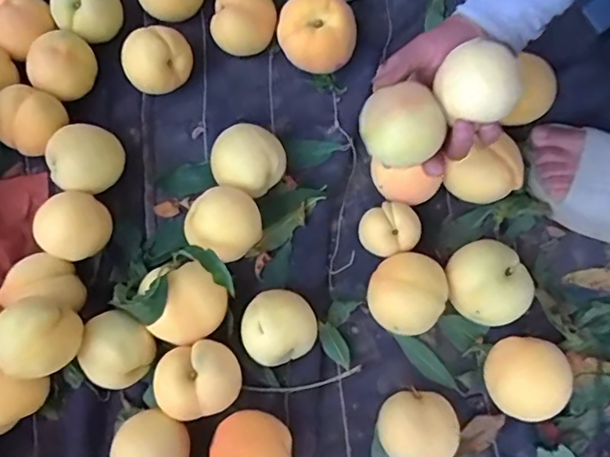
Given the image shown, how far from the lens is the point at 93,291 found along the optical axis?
0.515 metres

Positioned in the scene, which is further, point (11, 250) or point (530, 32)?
point (11, 250)

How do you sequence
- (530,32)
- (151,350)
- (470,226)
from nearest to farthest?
1. (530,32)
2. (151,350)
3. (470,226)

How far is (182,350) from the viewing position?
478 mm

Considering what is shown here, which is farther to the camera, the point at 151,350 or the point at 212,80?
the point at 212,80

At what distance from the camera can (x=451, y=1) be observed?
23.83 inches

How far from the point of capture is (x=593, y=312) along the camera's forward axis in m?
0.528

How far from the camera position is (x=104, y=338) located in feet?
1.499

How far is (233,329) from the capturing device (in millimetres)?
503

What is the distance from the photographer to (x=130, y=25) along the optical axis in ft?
1.932

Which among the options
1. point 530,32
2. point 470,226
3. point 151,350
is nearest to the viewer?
point 530,32

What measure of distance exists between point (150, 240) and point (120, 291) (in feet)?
0.254

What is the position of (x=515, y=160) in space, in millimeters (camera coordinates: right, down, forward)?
(203, -66, 515)

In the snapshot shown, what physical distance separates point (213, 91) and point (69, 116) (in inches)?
5.88

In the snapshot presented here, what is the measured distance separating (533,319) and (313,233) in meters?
0.233

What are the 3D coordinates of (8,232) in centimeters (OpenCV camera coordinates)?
(-29.3, 0.4, 51.8)

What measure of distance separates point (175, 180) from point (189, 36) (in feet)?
0.547

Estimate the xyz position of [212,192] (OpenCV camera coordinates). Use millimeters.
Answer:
(-88, -34, 501)

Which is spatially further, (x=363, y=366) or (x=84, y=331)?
(x=363, y=366)

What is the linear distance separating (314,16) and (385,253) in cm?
24.6

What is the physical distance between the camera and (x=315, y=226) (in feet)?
1.781

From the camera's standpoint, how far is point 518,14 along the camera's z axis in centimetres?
41.9

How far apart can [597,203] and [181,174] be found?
1.366 feet
